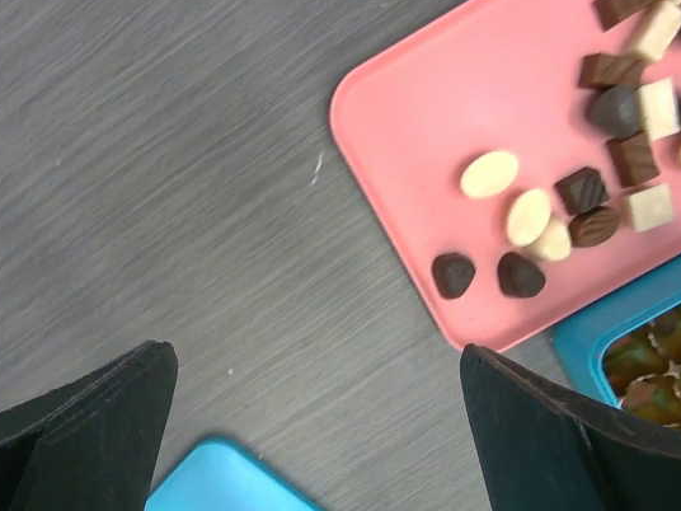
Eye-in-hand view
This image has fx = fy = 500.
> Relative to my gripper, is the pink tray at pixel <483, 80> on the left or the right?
Pretty sure it's right.
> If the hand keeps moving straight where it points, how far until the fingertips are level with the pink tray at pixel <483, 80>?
0.234 m in the pointing direction.
